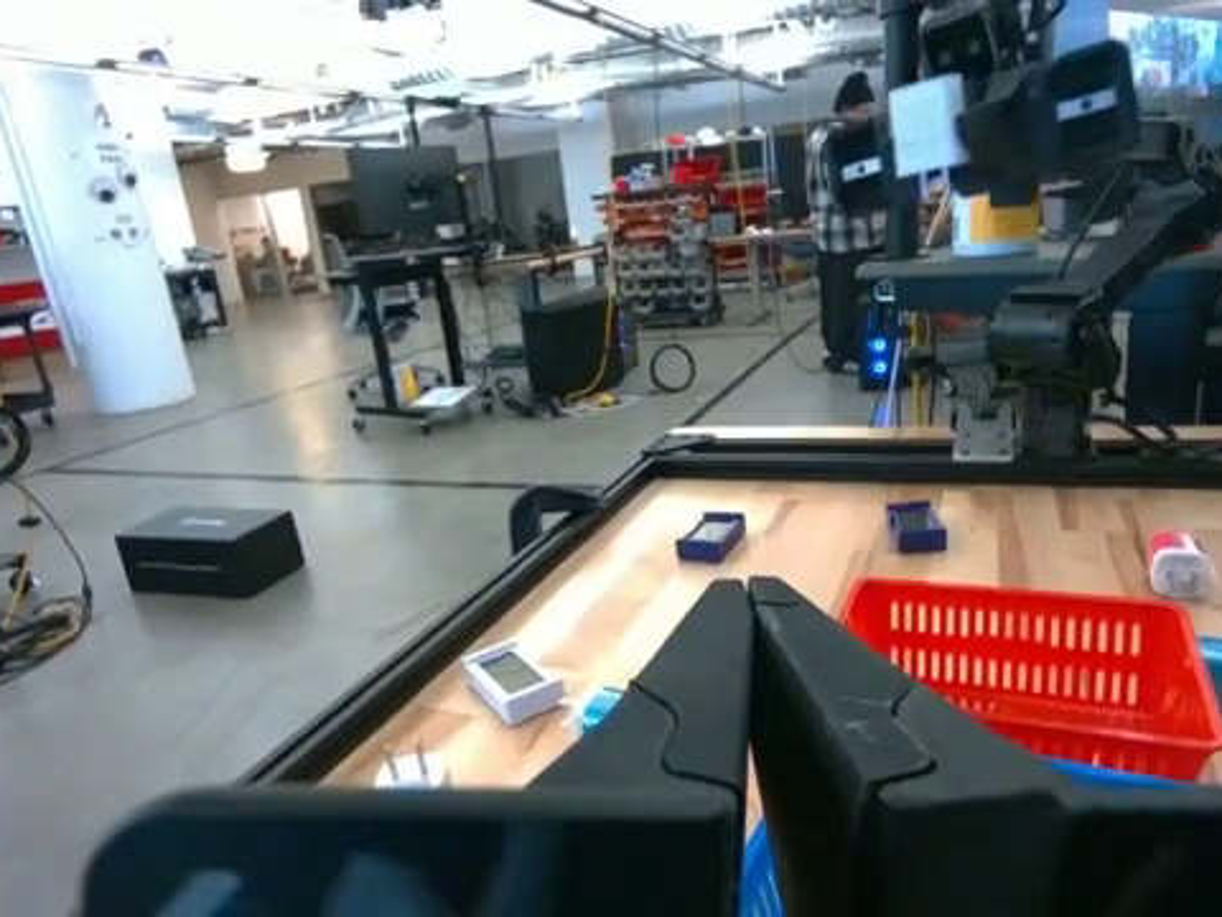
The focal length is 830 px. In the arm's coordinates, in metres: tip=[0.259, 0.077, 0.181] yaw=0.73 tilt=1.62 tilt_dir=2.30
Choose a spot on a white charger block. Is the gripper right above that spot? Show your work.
White charger block: pixel (520, 691)
Going straight down, the gripper lands: below the image
Error right in the image ≈ -0.117 m
Error up in the image ≈ 0.288 m
Image right, in the arm's axes = (cos(yaw), sin(yaw)) = (cos(0.73), sin(0.73)) = (0.745, 0.667)
Image up, in the arm's axes = (-sin(yaw), cos(yaw)) = (-0.667, 0.745)
Move = error right × image right + error up × image up = -0.117 × (0.745, 0.667) + 0.288 × (-0.667, 0.745) = (-0.279, 0.137) m
New position = tip + move = (0.259, 0.077) + (-0.279, 0.137) = (-0.020, 0.214) m
Length of the move = √((-0.279)² + 0.137²) = 0.311 m
Lined up (within 0.02 m)? 0.311 ≥ 0.02, so no
